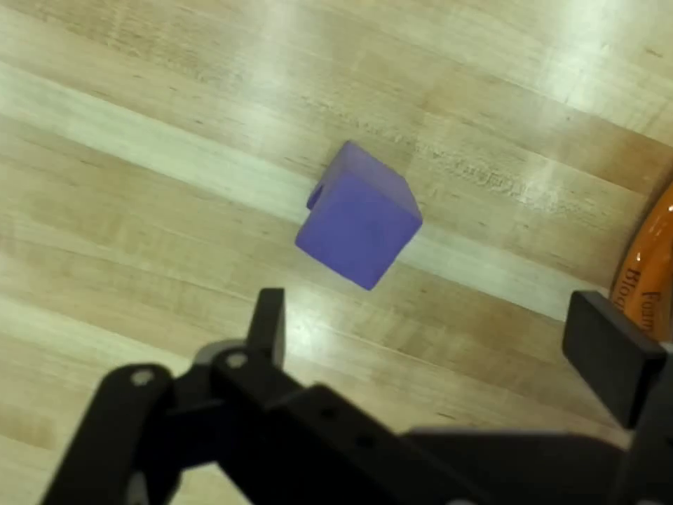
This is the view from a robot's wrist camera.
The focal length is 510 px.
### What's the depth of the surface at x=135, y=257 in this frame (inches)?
About 11.6 in.

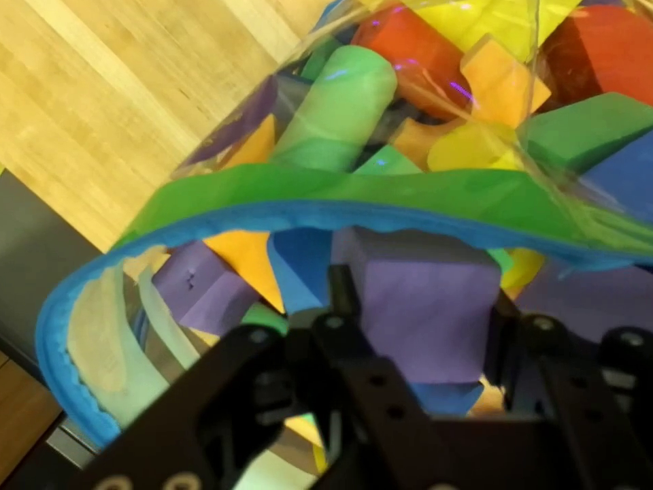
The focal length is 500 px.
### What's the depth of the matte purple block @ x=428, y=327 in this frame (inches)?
About 5.6 in.

